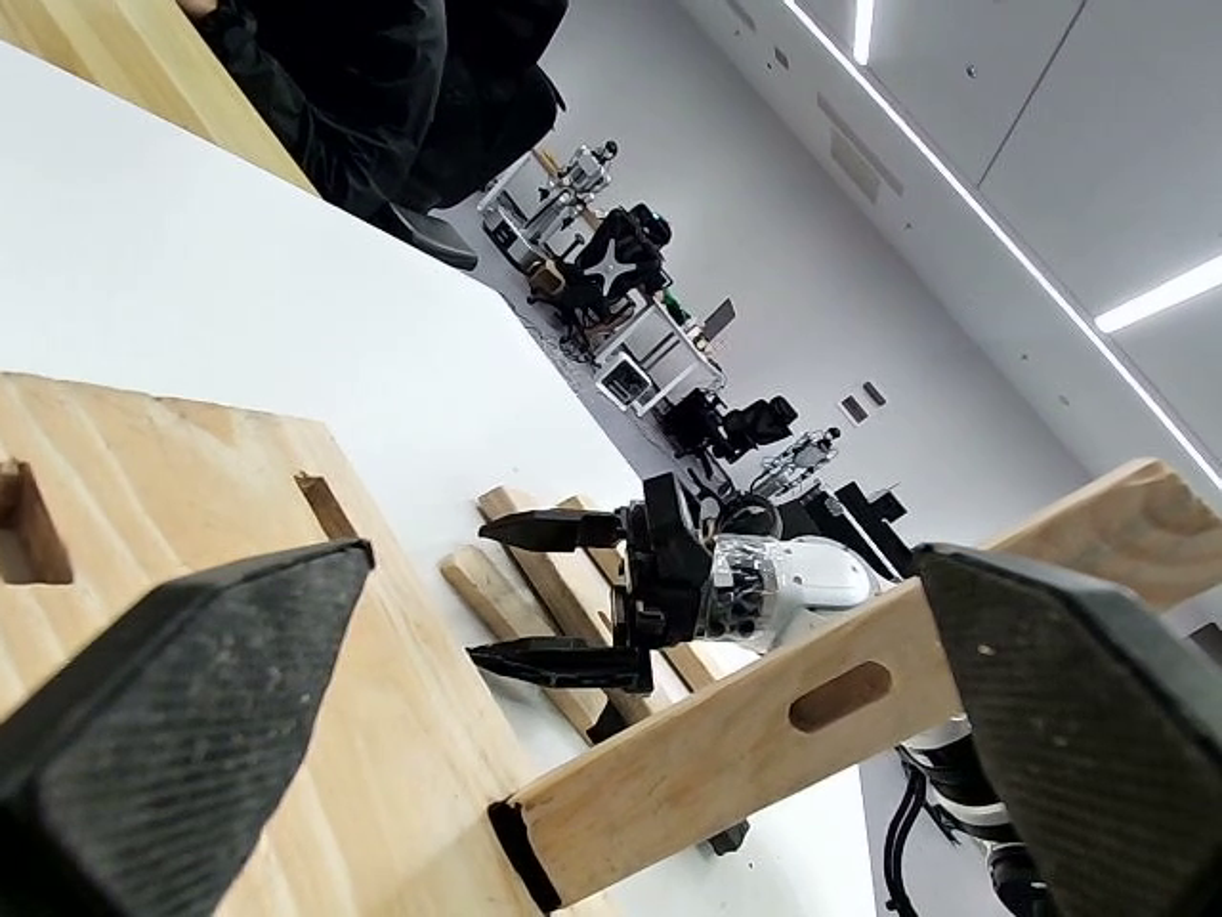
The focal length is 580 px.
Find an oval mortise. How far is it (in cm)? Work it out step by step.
Location: (863, 686)
Endpoints: (790, 721), (889, 672)
Apparent size = sqrt((889 - 790)^2 + (721 - 672)^2) = 110 px
Real size ≈ 3.6 cm
Distance from the camera = focal length * real size / apparent size = 580 * 3.6 / 110 = 19.0 cm
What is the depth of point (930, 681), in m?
0.186
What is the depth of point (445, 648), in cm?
22.1
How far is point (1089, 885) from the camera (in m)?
0.059
